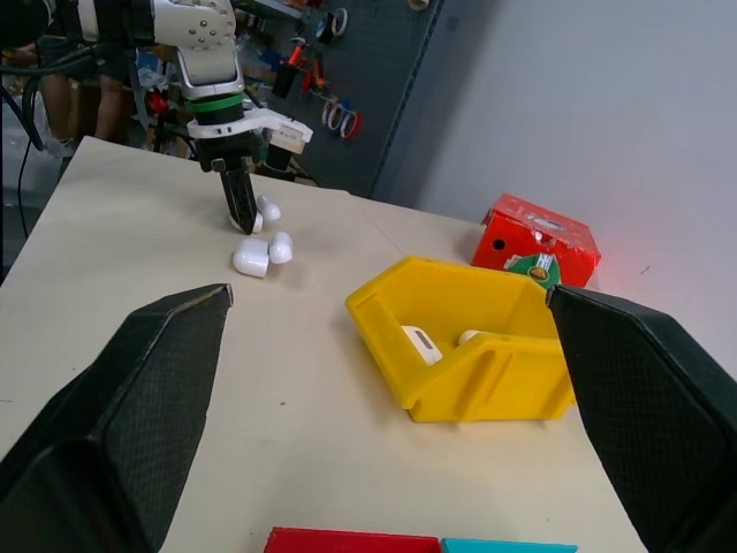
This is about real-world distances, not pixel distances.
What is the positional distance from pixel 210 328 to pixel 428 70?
1166 mm

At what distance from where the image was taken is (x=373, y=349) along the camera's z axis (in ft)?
1.105

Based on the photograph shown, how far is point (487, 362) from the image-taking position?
30.0 centimetres

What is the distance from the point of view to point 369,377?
1.145ft

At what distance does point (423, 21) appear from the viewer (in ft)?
3.568

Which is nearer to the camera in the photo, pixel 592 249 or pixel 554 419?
pixel 554 419

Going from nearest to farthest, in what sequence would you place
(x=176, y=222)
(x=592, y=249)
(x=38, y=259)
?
(x=38, y=259)
(x=176, y=222)
(x=592, y=249)

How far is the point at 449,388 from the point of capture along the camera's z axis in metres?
0.301

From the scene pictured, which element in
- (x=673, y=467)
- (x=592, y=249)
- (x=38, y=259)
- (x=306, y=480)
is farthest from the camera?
(x=592, y=249)

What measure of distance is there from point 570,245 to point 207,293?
0.617 metres

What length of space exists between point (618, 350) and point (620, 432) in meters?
0.014

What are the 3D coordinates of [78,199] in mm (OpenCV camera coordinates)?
(-280, -74, 444)

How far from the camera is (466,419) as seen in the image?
0.323m

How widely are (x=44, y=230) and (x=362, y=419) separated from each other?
30.6 cm

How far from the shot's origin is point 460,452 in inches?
12.10

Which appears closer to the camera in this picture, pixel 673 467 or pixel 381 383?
pixel 673 467

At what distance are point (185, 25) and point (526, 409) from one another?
421 millimetres

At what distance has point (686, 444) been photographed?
2.37 inches

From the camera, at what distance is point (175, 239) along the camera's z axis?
1.447 ft

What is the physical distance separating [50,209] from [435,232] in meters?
0.552

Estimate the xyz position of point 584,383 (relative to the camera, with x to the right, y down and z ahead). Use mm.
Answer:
(43, 21, 87)

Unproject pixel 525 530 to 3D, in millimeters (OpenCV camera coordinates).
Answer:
(96, 150, 263)

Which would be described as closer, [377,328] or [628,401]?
[628,401]
